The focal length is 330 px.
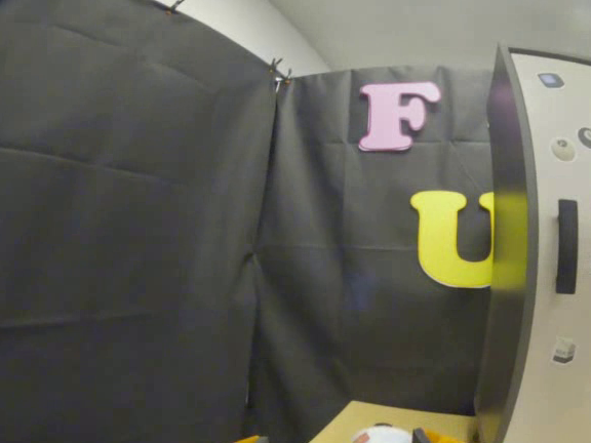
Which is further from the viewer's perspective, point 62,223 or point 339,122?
point 339,122

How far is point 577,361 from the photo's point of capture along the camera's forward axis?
354 millimetres

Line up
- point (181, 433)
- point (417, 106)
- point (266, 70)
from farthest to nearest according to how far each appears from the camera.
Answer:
point (266, 70), point (417, 106), point (181, 433)

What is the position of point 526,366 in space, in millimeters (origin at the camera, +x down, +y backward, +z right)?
(267, -402, 390)

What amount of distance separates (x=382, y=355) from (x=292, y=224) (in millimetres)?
576

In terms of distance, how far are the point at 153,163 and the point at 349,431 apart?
1036 mm

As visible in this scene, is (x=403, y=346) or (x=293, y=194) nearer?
(x=403, y=346)

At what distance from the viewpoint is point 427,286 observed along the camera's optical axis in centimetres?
89.0

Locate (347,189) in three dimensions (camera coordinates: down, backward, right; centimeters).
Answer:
(-12.4, -107.6, 16.8)

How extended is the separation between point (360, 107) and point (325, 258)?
2.109ft

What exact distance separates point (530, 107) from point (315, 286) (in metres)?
0.850

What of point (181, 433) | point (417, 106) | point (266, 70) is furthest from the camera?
point (266, 70)

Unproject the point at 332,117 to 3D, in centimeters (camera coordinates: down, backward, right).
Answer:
(-44.8, -117.6, 12.7)

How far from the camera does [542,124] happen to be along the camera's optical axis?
45.0cm

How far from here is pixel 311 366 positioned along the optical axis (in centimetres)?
100.8

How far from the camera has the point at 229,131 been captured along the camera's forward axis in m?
1.154

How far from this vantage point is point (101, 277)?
73.4 centimetres

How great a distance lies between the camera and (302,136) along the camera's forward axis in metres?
1.213

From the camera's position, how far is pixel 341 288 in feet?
3.322

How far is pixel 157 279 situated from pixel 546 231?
936 mm

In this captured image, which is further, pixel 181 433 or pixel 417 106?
pixel 417 106

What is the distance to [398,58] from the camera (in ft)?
7.385

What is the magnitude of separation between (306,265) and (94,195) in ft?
2.296
